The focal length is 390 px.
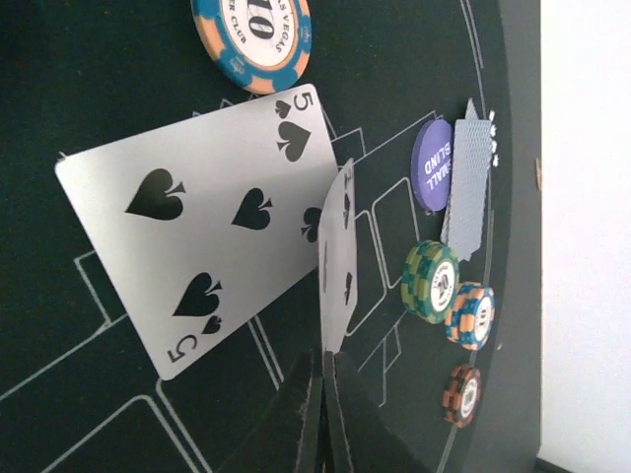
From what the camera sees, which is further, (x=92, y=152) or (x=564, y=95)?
(x=564, y=95)

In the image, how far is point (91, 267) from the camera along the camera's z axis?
0.09 m

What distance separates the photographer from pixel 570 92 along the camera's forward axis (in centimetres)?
34.2

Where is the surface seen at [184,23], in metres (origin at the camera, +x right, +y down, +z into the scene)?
(-0.032, -0.054, 0.096)

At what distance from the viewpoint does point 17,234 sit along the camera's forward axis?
0.248 feet

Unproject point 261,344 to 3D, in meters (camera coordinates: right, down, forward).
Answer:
(-0.016, 0.035, 0.126)

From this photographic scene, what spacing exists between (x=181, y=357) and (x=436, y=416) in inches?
7.83

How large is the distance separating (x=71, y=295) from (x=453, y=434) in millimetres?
272

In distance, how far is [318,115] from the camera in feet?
0.44

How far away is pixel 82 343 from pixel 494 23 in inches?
11.20

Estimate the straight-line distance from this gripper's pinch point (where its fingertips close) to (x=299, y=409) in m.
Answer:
0.03

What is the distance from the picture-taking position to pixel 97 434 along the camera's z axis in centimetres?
9.1

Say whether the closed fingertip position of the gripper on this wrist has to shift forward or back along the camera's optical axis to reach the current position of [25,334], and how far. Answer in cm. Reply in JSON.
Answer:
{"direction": "back", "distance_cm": 1.7}

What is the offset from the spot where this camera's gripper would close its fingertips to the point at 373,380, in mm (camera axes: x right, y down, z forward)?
(26, 34, 86)

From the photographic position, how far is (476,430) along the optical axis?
311 millimetres

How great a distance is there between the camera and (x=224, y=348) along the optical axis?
0.12 m

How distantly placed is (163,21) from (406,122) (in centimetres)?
11.8

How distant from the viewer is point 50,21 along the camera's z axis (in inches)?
2.98

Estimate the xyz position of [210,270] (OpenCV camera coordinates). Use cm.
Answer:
(-2.8, 0.9, 10.8)

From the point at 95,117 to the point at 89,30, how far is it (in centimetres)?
1.8

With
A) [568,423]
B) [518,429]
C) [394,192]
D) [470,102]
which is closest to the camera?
[394,192]

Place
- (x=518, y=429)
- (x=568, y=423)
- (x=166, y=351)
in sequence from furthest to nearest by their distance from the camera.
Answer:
(x=568, y=423) > (x=518, y=429) > (x=166, y=351)

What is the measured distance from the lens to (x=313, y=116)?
0.13 m

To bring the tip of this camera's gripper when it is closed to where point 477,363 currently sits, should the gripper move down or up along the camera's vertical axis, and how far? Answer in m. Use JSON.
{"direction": "down", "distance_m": 0.063}

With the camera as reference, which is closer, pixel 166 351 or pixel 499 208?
pixel 166 351

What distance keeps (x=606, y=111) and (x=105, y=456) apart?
422 mm
